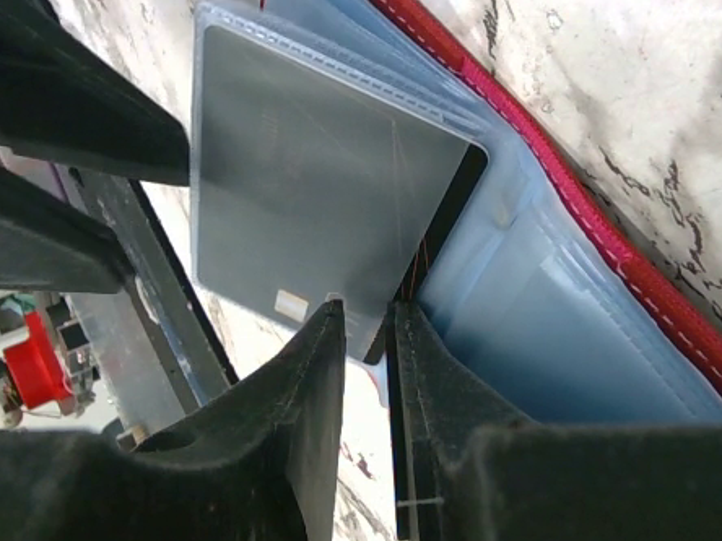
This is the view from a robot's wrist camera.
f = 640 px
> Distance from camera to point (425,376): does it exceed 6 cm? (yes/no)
yes
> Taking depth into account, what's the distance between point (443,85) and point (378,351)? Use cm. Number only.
7.5
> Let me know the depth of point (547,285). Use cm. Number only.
10.3
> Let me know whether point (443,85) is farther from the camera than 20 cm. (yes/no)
no
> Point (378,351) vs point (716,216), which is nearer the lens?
point (716,216)
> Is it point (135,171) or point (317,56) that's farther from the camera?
point (135,171)
